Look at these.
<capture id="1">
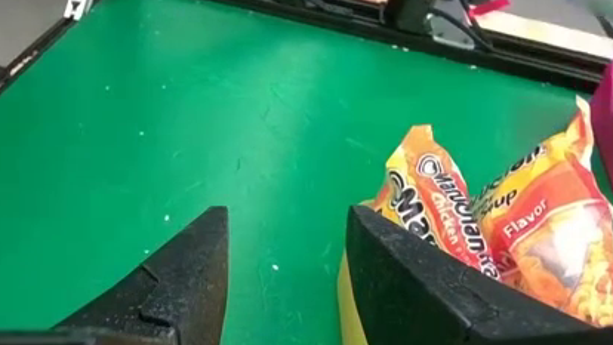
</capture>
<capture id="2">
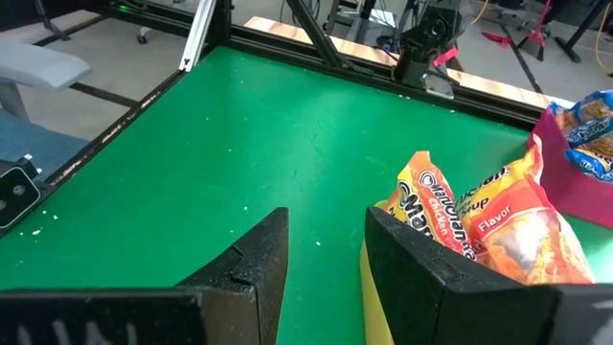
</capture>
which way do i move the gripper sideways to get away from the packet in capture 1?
left
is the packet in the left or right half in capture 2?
right
